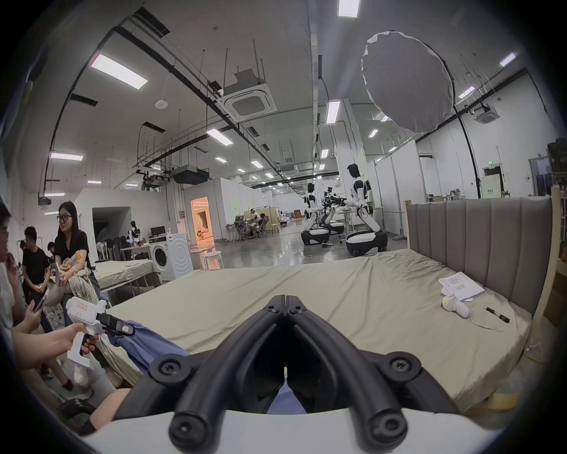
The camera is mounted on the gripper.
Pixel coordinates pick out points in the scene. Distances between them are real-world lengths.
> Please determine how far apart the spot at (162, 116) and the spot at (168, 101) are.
0.95 m.
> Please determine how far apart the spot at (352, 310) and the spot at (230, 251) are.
5.38 m.
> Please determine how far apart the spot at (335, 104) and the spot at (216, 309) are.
4.70 m.
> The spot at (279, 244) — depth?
5.24 m.
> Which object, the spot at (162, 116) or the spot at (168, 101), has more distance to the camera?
The spot at (162, 116).
